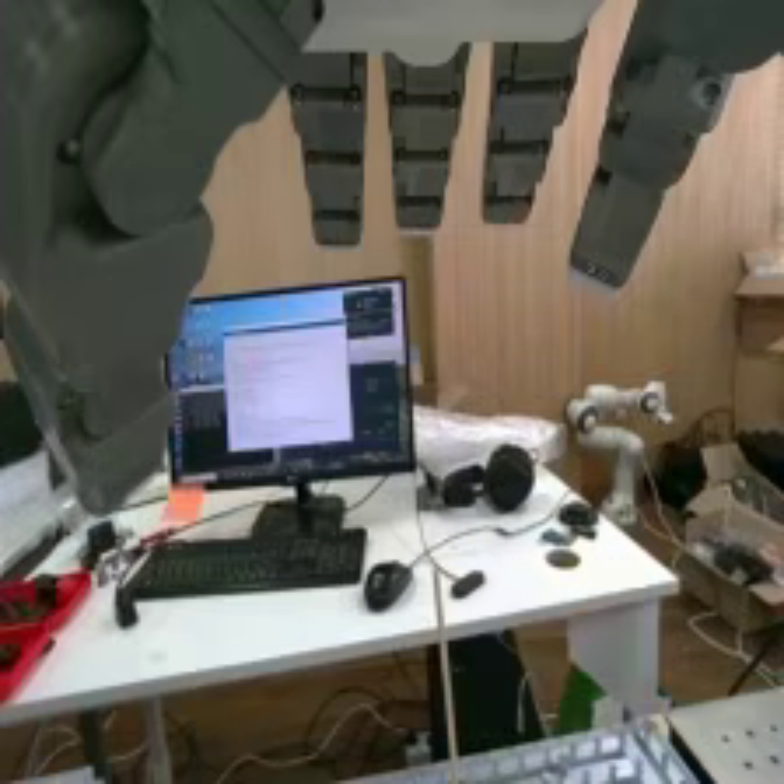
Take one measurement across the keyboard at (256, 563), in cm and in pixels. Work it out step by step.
Real size ≈ 43.9 cm
Opposite edges: (136, 573), (363, 556)
Apparent size = √((363 - 136)² + (573 - 556)²) = 228 px
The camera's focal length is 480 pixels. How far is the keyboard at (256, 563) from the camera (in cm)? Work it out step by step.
Distance from the camera = focal length × real size / apparent size = 480 × 43.9 / 228 = 92.4 cm
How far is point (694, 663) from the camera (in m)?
1.795
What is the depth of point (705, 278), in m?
2.922
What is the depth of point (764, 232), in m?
2.905
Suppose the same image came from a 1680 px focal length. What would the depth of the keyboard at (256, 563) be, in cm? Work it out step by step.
Distance from the camera = focal length × real size / apparent size = 1680 × 43.9 / 228 = 323.5 cm
